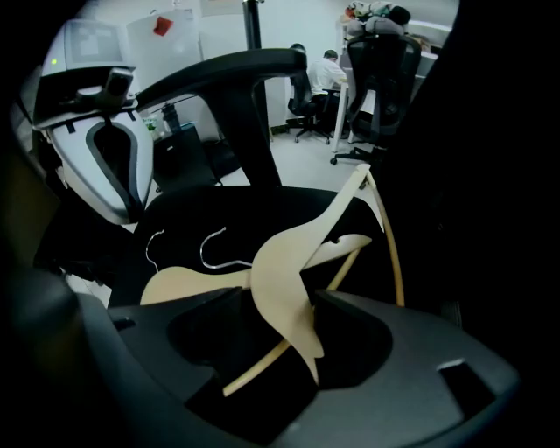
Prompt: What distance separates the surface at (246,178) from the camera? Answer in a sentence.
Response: By my estimate, the surface at (246,178) is 1075mm from the camera.

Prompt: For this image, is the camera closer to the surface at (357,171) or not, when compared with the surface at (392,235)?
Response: No.

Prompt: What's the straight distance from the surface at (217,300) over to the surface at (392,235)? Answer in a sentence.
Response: In the real scene, the surface at (217,300) and the surface at (392,235) are separated by 185mm, point to point.

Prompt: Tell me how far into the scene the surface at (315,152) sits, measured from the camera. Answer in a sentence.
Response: In camera coordinates, the surface at (315,152) has a depth of 1310mm.

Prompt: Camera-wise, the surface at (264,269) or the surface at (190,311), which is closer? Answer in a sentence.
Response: Of the surface at (264,269) and the surface at (190,311), the camera is closer to the surface at (190,311).

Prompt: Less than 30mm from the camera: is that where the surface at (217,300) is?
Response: No.

